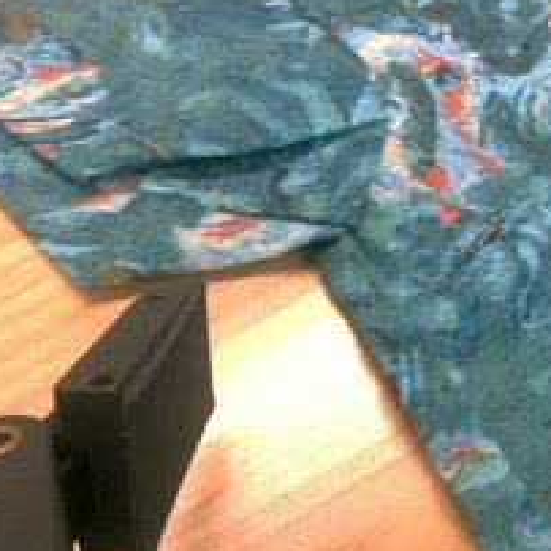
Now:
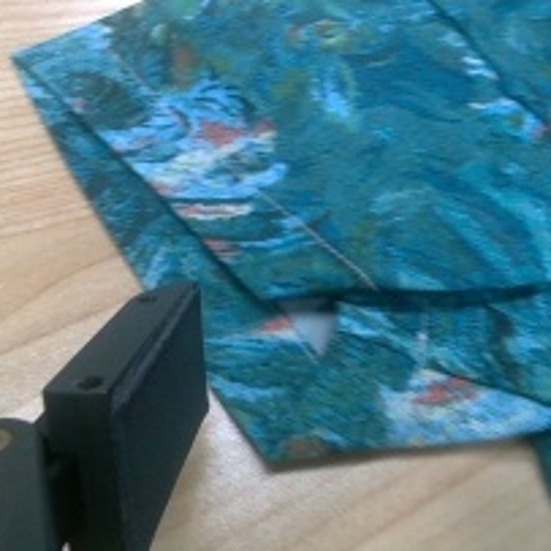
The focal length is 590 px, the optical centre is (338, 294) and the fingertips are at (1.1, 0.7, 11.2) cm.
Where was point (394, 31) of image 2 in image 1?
out of view
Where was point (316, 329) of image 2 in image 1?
[127, 199]
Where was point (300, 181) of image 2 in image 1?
[118, 98]
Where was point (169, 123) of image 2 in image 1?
[5, 69]
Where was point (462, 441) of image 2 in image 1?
[248, 261]
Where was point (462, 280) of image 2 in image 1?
[244, 144]
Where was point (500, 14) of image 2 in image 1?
out of view
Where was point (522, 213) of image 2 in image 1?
[299, 93]
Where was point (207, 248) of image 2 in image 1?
[35, 151]
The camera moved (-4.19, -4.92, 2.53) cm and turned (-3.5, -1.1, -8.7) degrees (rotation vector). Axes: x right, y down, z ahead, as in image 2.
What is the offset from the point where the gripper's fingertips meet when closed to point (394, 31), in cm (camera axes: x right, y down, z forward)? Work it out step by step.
Match in image 1: out of view, so can't triangulate
Depth by eye ≈ 17.1 cm
Right of the camera = (x − centre x) × depth / focal length = (394 − 338) × 17.1 / 590 = 1.6 cm
Down from the camera = (y − centre y) × depth / focal length = (31 − 294) × 17.1 / 590 = -7.6 cm
Offset = (right, down, depth) − fingertips = (1.6, -7.6, 17.1) − (1.1, 0.7, 11.2) = (0.5, -8.3, 5.9) cm
Between the fingers? no
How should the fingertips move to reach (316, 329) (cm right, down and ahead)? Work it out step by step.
Match in image 1: (127, 199)
Lens distortion: small
With the camera's turn undone = (127, 199) rotated by (3.5, 1.1, 8.7) degrees = (157, 132)
Disparity in y = 132 − 329 = -197 px
Pixels from centre = 132 − 294 = -162 px
Depth = (focal length × move down − pixels from centre × move ahead) / disparity = (590 × (-4.92) − (-162) × 2.53) / (-197) = (-2902.8 − (-409.86)) / (-197) = -2492.94 / (-197) = 12.7 cm
Right of the camera = (x − centre x) × depth / focal length = (316 − 338) × 12.7 / 590 = -0.5 cm
Down from the camera = (y − centre y) × depth / focal length = (329 − 294) × 12.7 / 590 = 0.8 cm
Offset = (right, down, depth) − fingertips = (-0.5, 0.8, 12.7) − (1.1, 0.7, 11.2) = (-1.6, 0.1, 1.5) cm
Between the fingers? maybe
